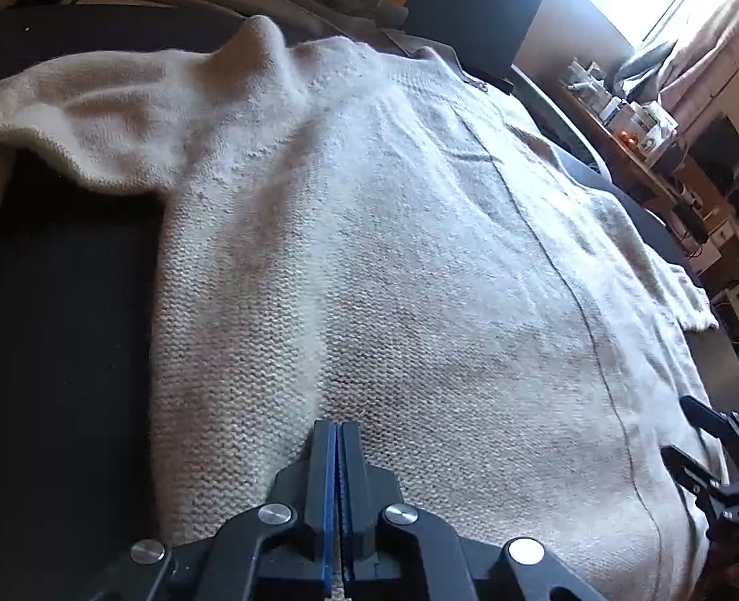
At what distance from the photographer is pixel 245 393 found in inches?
4.24

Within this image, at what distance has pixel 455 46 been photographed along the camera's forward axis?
86.1cm

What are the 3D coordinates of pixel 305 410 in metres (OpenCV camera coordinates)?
(-0.019, 0.033, 0.117)

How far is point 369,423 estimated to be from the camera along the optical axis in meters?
0.128

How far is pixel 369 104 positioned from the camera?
0.820 feet

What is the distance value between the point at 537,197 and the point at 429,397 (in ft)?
0.753

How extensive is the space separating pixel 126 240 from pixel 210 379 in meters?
0.070

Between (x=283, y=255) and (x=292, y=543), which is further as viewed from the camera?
(x=283, y=255)

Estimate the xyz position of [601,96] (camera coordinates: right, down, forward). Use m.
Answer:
(0.866, -0.753, 1.170)

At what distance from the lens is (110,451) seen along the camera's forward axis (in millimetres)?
92

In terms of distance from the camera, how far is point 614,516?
0.150m

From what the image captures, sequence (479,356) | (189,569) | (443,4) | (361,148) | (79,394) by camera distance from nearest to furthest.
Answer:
(189,569) → (79,394) → (479,356) → (361,148) → (443,4)

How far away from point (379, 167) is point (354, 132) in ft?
0.090

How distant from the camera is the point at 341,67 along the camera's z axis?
0.267 metres

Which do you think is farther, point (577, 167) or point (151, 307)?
point (577, 167)

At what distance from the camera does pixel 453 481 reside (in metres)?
0.129

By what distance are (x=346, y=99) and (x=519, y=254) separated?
144mm

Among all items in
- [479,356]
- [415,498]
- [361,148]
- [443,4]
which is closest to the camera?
[415,498]

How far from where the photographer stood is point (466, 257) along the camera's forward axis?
201 millimetres

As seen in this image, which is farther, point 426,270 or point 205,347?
point 426,270

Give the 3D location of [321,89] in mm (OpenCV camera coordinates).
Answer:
(-28, -136, 235)

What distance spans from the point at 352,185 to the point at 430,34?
87.8 centimetres

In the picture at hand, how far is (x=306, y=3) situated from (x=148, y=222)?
697 millimetres
